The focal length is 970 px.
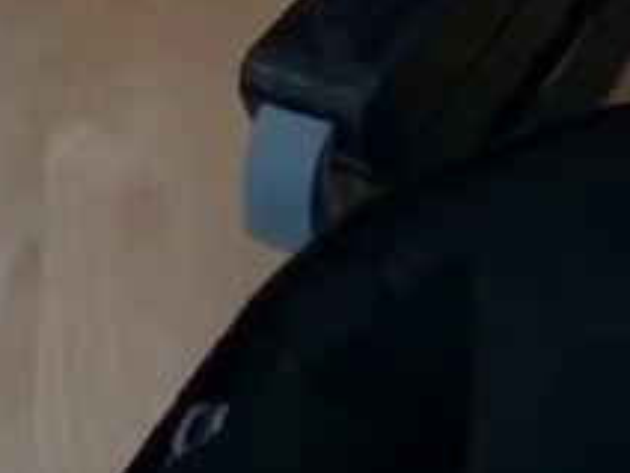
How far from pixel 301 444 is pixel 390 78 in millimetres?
159

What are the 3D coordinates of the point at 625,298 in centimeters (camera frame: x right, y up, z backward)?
(4.3, -0.9, -12.9)

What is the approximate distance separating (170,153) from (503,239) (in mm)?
240

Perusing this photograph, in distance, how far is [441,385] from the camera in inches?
3.18

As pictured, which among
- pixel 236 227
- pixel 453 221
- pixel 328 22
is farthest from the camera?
pixel 236 227

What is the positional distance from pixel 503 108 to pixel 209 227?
0.13 meters

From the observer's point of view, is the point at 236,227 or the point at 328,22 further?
the point at 236,227

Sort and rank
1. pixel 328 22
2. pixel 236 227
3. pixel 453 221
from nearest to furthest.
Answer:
pixel 453 221
pixel 328 22
pixel 236 227

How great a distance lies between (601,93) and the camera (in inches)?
12.11

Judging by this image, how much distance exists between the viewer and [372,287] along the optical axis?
6.03 inches

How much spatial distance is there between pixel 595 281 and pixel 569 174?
2.2 centimetres

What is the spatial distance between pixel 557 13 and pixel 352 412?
0.711 ft

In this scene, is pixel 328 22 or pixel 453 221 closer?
pixel 453 221

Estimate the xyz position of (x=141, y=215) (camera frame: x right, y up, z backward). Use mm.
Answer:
(-59, 8, -356)

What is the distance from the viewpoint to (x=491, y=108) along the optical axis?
0.25 meters

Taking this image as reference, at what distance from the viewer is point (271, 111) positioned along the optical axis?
0.752 ft

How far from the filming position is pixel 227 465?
0.07 metres

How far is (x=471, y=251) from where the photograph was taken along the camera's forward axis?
14.7cm

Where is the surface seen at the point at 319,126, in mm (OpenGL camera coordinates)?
(2, 25, -222)

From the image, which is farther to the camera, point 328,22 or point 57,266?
point 57,266

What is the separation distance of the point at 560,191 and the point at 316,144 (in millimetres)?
85

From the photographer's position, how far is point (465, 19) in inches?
9.02

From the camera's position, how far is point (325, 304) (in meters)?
0.16
